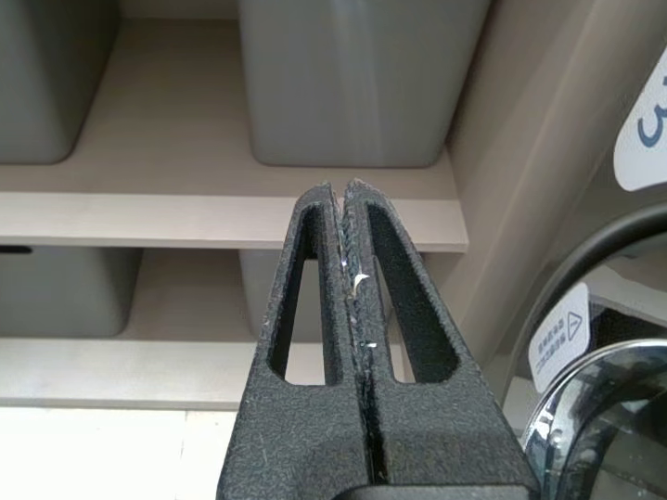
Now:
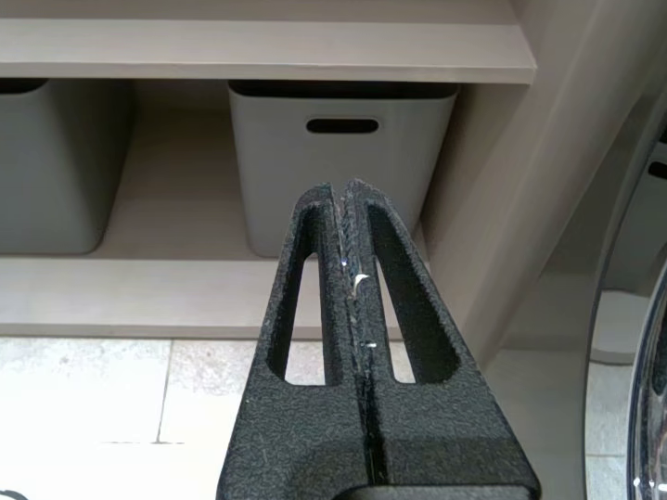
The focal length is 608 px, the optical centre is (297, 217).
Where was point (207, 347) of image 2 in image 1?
[215, 417]
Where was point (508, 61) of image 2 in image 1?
[448, 237]
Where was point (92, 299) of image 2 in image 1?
[119, 375]
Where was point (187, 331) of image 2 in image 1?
[199, 405]
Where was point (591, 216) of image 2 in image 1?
[496, 372]
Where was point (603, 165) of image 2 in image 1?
[503, 339]
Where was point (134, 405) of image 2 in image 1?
[156, 468]
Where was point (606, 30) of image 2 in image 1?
[508, 241]
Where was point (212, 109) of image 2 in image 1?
hidden
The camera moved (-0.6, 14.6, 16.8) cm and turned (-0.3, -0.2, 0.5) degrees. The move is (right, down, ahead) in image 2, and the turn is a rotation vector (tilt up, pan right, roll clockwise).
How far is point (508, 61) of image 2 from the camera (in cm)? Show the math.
In image 1: (448, 237)
Lens distortion: small
With the camera's turn undone = (448, 237) rotated by (0.3, 0.2, -0.5) degrees = (450, 233)
Disparity in y = 233 - 61 = 172 px
Pixels from centre = 233 - 217 = 16 px
Depth = (focal length * move down - pixels from centre * move ahead) / disparity = (608 * 14.6 - 16 * 16.8) / 172 = (8876.8 - 268.8) / 172 = 8608 / 172 = 50.0 cm
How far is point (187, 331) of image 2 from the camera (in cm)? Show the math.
In image 1: (199, 405)
Lens distortion: small
With the camera's turn undone = (199, 405) rotated by (0.3, 0.2, -0.5) degrees = (203, 402)
Disparity in y = 402 - 331 = 71 px
Pixels from centre = 402 - 217 = 185 px
Depth = (focal length * move down - pixels from centre * move ahead) / disparity = (608 * 14.6 - 185 * 16.8) / 71 = (8876.8 - 3108) / 71 = 5768.8 / 71 = 81.3 cm
